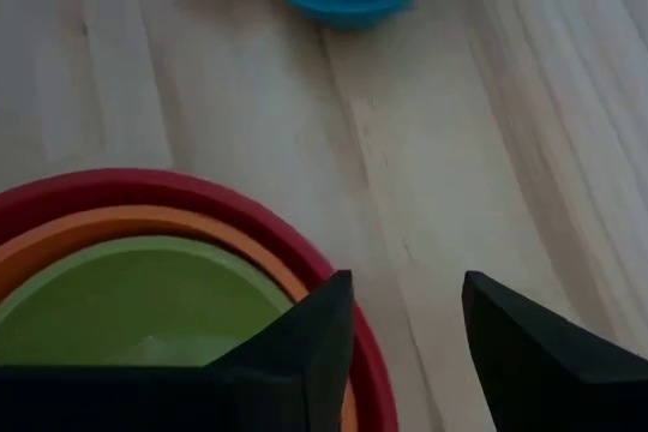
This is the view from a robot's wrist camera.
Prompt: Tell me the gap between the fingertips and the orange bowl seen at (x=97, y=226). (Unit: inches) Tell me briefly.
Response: Roughly 6.5 inches.

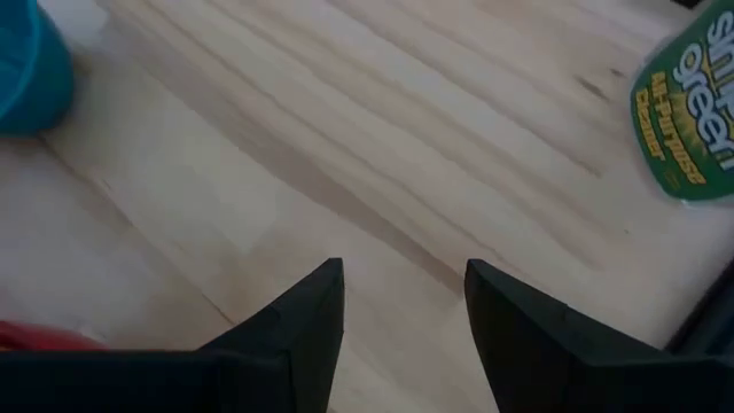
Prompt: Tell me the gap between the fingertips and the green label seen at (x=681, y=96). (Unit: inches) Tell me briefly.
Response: Roughly 7.9 inches.

